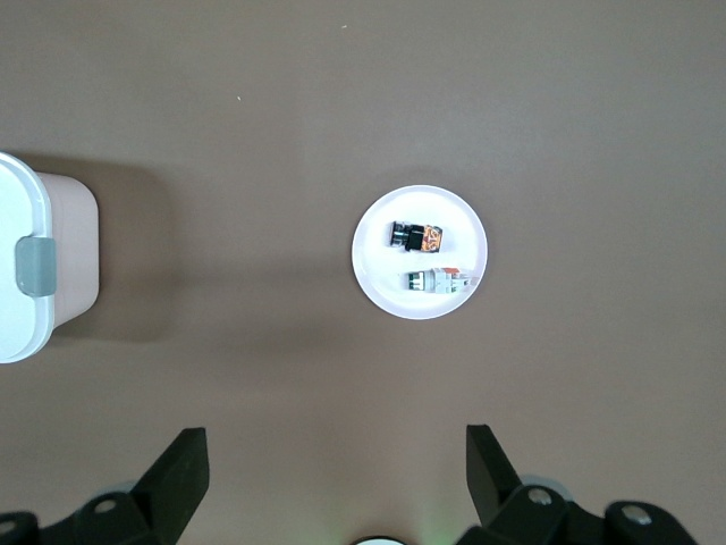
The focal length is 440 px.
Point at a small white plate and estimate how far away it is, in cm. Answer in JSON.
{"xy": [381, 266], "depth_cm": 61.9}
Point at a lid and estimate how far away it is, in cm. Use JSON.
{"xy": [26, 229], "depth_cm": 46.6}
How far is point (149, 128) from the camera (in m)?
0.60
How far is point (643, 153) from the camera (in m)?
0.59
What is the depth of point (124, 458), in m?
0.68
